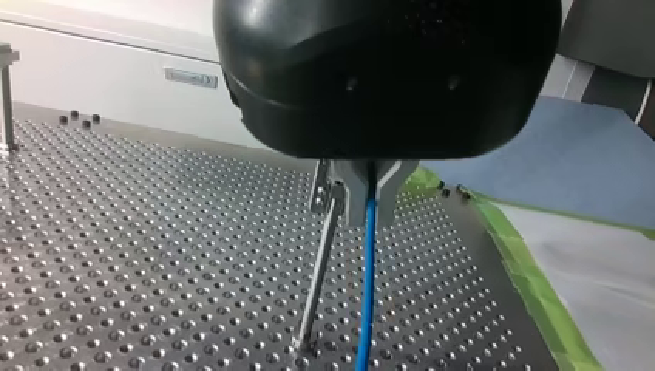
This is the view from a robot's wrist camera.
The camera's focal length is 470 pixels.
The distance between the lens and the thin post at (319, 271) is 0.303 metres.
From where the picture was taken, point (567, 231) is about 0.641 metres away.
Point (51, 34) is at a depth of 1.043 metres.
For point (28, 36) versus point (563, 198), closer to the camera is point (563, 198).
